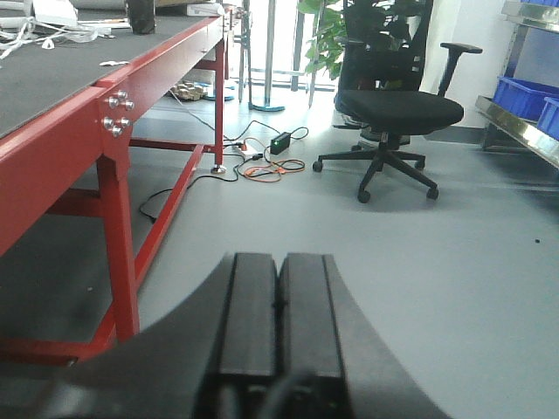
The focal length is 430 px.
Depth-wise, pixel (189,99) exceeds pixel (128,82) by 252 cm.
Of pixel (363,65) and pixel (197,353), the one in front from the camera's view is pixel (197,353).
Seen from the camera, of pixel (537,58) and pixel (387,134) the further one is pixel (537,58).
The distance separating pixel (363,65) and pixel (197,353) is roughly 227 cm.
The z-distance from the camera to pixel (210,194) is 201 cm.
